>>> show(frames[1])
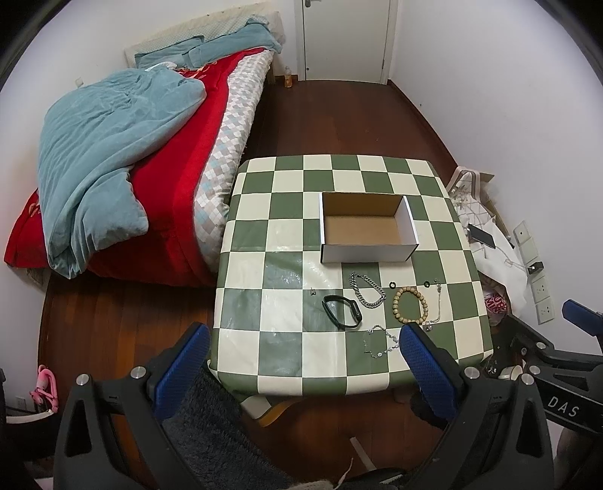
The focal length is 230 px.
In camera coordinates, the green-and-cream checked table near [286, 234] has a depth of 49.3 centimetres.
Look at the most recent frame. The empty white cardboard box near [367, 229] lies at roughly 49.2 centimetres from the camera.
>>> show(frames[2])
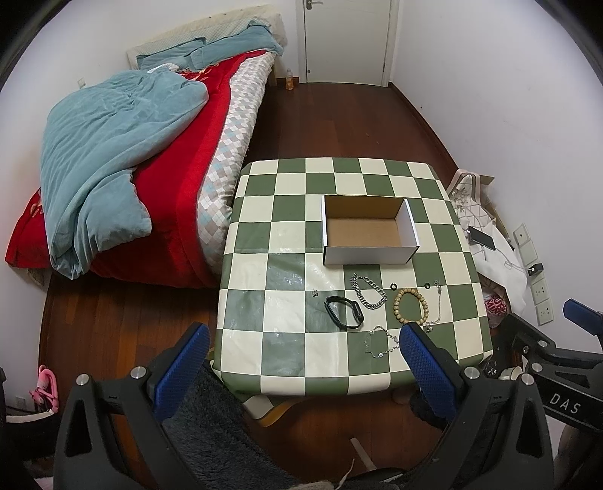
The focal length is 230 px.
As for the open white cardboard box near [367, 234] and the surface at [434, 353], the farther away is the open white cardboard box near [367, 234].
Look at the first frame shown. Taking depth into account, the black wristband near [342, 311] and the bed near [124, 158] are 70.2 centimetres apart.
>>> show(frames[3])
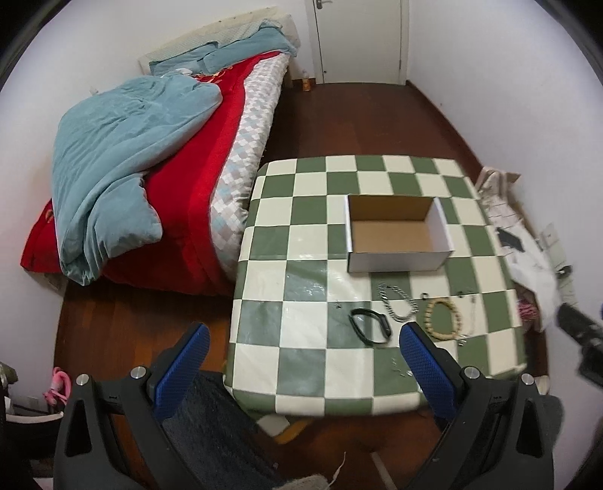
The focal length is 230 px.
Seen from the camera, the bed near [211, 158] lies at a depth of 57.0 centimetres.
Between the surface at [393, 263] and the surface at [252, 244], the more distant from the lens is the surface at [252, 244].
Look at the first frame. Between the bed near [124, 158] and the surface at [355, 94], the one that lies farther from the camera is the surface at [355, 94].
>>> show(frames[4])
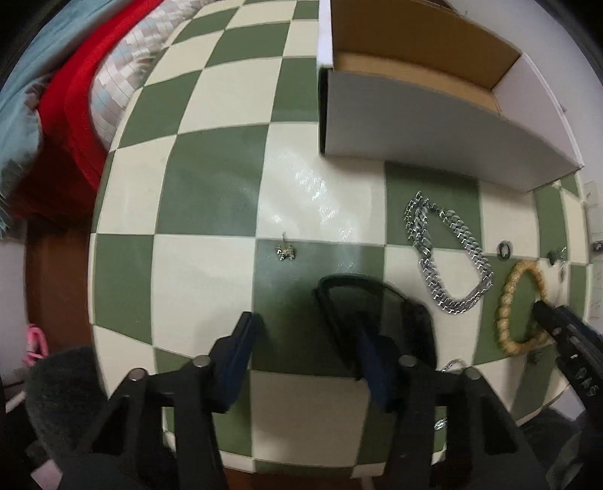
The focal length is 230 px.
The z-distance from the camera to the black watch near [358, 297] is 12.9 centimetres.
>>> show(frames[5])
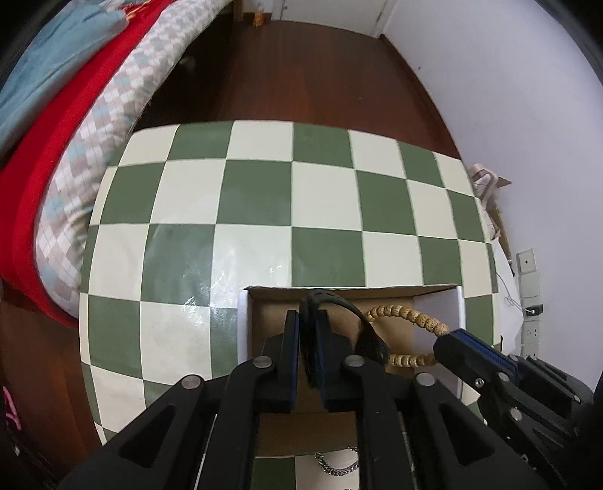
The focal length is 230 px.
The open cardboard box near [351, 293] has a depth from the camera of 20.2 centimetres.
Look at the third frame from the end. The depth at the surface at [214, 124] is 68.2 centimetres.
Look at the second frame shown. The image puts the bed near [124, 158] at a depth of 47.5 centimetres.
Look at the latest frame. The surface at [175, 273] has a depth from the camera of 20.0 centimetres.
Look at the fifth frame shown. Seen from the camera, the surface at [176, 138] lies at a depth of 23.5 centimetres.
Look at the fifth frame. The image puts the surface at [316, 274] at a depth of 22.5 centimetres.
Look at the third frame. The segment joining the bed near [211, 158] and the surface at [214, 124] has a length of 23.4 centimetres.
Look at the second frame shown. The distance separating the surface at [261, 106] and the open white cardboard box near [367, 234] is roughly 178.1 centimetres.
